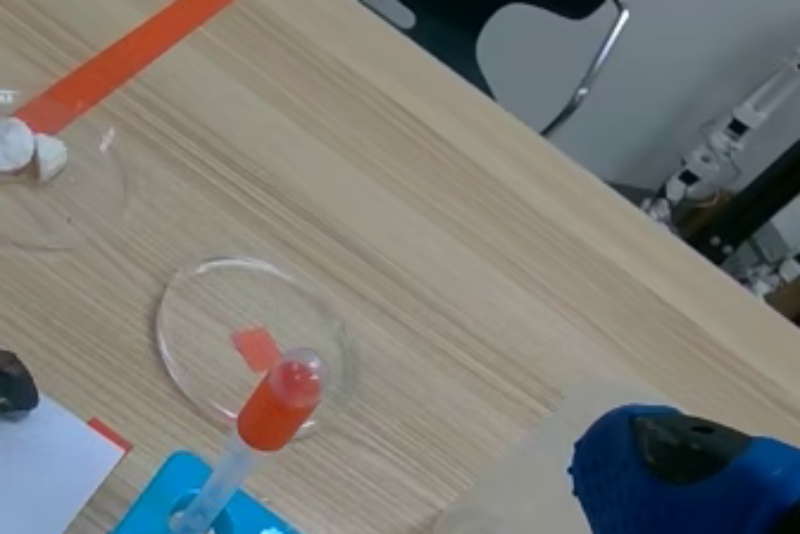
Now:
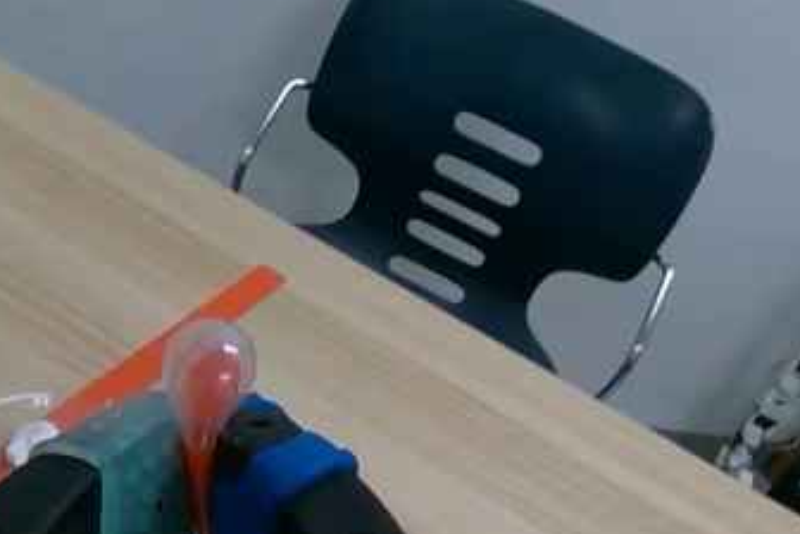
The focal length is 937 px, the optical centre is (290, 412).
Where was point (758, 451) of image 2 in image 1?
[677, 206]
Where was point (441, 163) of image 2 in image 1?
out of view
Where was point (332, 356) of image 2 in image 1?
[292, 72]
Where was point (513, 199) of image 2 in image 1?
out of view
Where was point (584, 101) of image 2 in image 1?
out of view
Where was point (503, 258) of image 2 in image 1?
out of view
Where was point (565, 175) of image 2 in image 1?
out of view
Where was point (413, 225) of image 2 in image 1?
out of view
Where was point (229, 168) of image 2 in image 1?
out of view
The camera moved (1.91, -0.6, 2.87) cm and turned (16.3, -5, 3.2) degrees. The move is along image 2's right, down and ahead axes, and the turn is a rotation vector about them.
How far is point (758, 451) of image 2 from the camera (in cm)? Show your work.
In image 1: (677, 206)
Lens distortion: small
Corrected for the turn = (677, 206) rotated by (-16.3, 5, -3.2) degrees = (761, 449)
Disparity in x = 761 − 758 = 3 px, too small to triangulate
Estimated depth ≈ 174.9 cm
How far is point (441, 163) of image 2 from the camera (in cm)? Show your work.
In image 1: out of view, so can't triangulate
Estimated depth ≈ 111.2 cm
